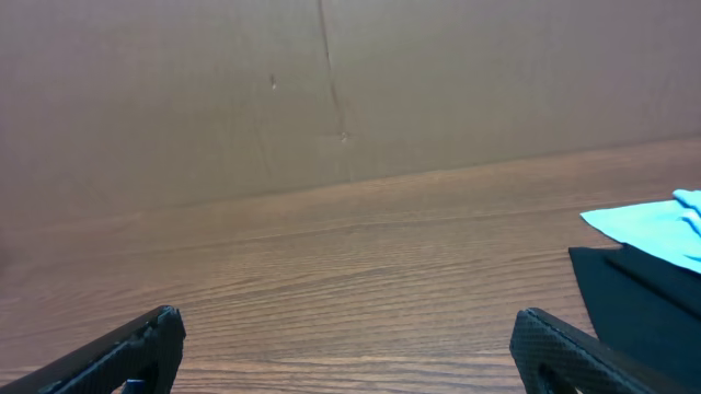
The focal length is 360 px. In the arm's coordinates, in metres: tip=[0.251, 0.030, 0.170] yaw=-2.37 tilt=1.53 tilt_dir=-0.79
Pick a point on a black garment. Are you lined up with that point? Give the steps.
Black garment: at (641, 293)
Where the gripper would land, going straight down: below the picture
Gap right in the picture ≈ 0.218 m
Gap up in the picture ≈ 0.164 m
Picture right, in the arm's axes = (cos(yaw), sin(yaw)) = (cos(-2.37), sin(-2.37)) = (-0.717, -0.697)
Picture up, in the arm's axes = (-sin(yaw), cos(yaw)) = (0.697, -0.717)
Move = gap right × picture right + gap up × picture up = 0.218 × (-0.717, -0.697) + 0.164 × (0.697, -0.717) = (-0.042, -0.270) m
New position = tip + move = (0.251, 0.030) + (-0.042, -0.270) = (0.209, -0.240) m
Distance to move = √((-0.042)² + (-0.270)²) = 0.273 m
Lined up (within 0.02 m)? 0.273 ≥ 0.02, so no
